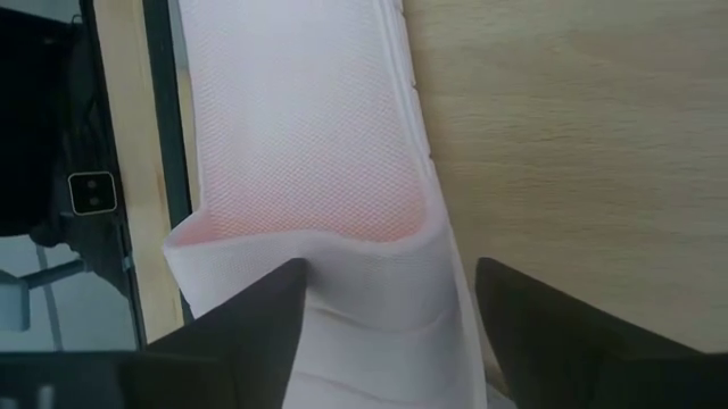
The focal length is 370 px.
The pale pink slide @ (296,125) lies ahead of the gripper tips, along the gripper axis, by 3.7 centimeters.
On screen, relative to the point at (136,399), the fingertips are higher.
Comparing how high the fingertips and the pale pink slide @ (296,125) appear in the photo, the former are lower.
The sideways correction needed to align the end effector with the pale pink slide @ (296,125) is 3.4 centimeters to the left.
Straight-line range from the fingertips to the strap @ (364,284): 1.3 centimeters.
